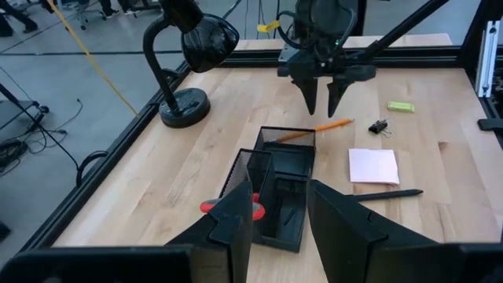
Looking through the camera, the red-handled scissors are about 0.277 meters away.
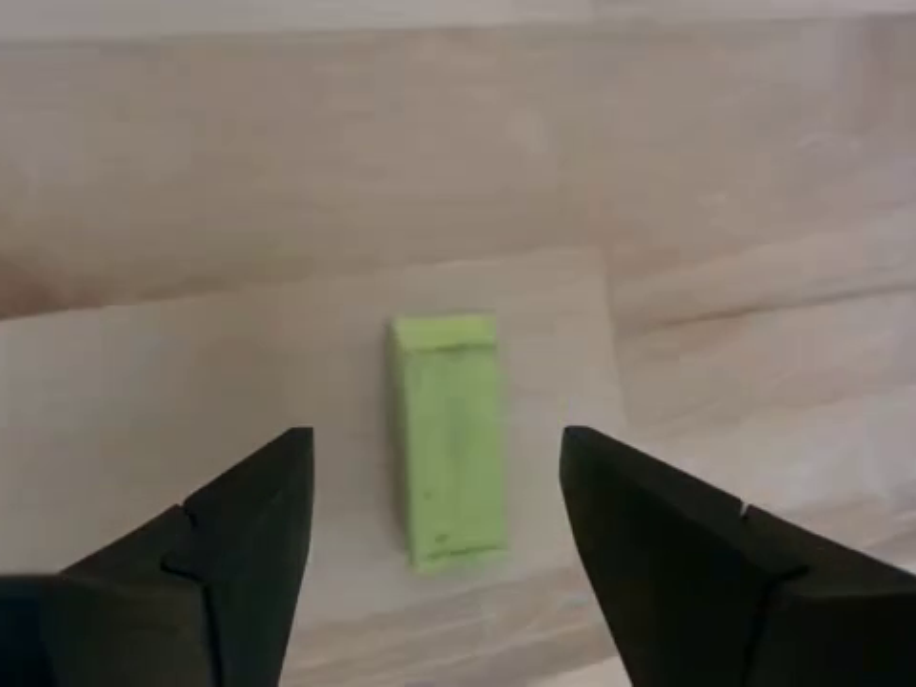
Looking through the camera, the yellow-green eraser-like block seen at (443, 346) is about 0.127 meters away.
